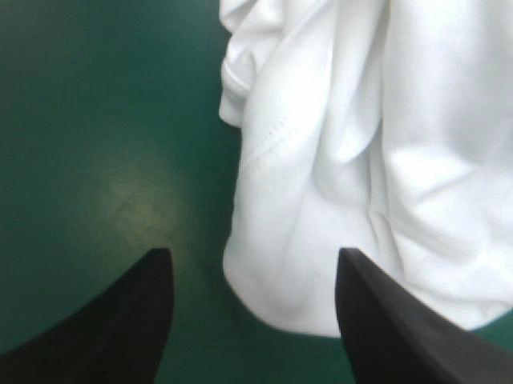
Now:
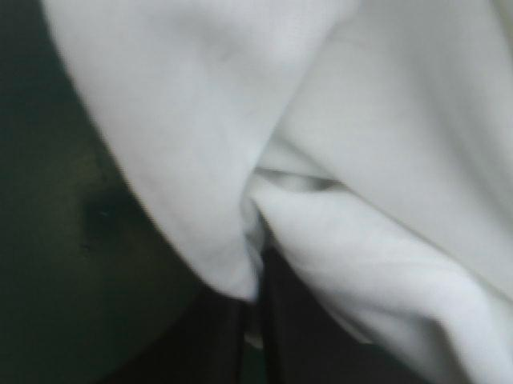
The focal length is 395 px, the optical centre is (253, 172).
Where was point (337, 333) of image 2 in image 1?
on the gripper
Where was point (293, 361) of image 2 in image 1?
on the gripper
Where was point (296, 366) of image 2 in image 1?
on the gripper
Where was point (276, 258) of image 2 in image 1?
on the gripper
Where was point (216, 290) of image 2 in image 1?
on the gripper
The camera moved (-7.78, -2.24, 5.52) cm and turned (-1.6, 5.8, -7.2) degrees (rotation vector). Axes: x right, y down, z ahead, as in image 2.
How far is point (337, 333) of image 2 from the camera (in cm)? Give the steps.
Match in image 1: it moves with the camera, so can't triangulate
Estimated depth ≈ 7.3 cm
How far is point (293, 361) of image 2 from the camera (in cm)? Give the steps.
Match in image 1: it moves with the camera, so can't triangulate
Estimated depth ≈ 6.4 cm
